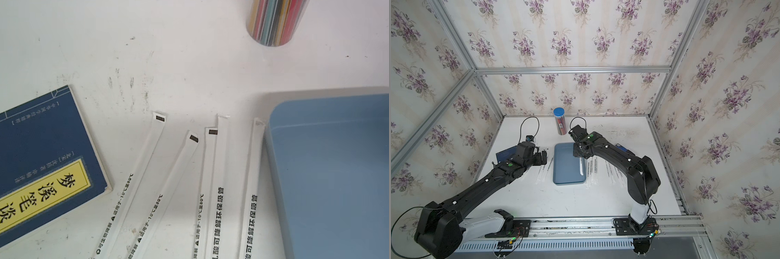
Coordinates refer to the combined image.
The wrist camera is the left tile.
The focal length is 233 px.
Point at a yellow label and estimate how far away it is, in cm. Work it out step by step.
Location: (38, 198)
Edge pixels: (28, 184), (42, 212)
Apparent span = √((42 − 28)² + (212 − 184)²) = 31 px
True span ≈ 3.0 cm
Distance from the camera = focal length × true span / apparent span = 233 × 3.0 / 31 = 22.5 cm
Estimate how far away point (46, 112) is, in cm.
25.4
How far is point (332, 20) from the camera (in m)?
0.336
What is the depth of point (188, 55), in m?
0.299
